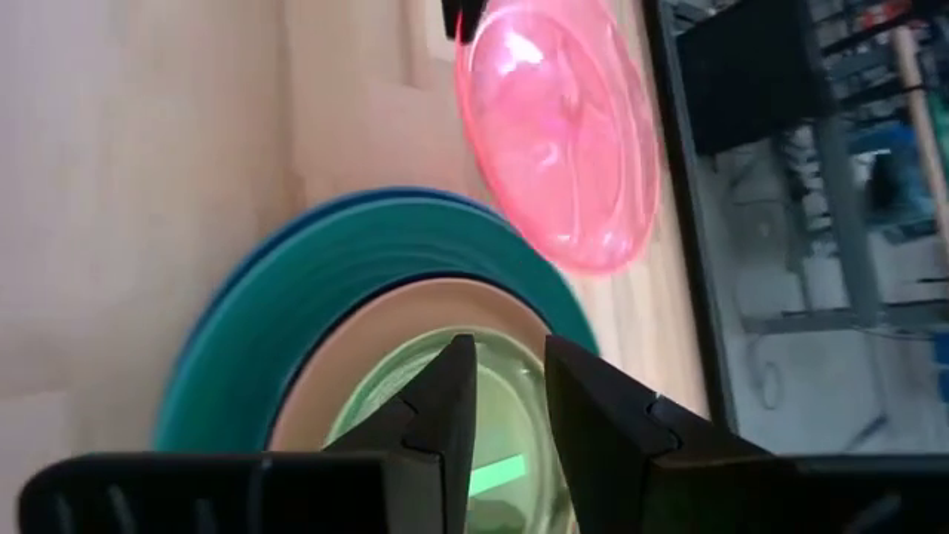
Question: how far ahead of the gripper tips is the large blue plate at (245, 318) along its axis
In m, please.
Answer: 0.063 m

Question: How far do you have to raise or lower the gripper, in its own frame, to point straight at the small green plate at (497, 401)? In m, please.
Answer: down 0.103 m

Question: would 0.05 m of forward travel leave the gripper short of the teal plate at (298, 318)
Answer: yes

Question: Does the large blue plate at (245, 318) lie left or right of the jaws?
Answer: left

Question: Horizontally speaking, is the brownish plate at (402, 334) right of the tool tip?
Answer: no

Question: Sighting down the gripper, is the teal plate at (298, 318) within 0.05 m of that line?
Answer: no

Question: From the fingertips, how far forward (along the gripper axis) is the small green plate at (497, 401)? In m, please.
Answer: 0.123 m

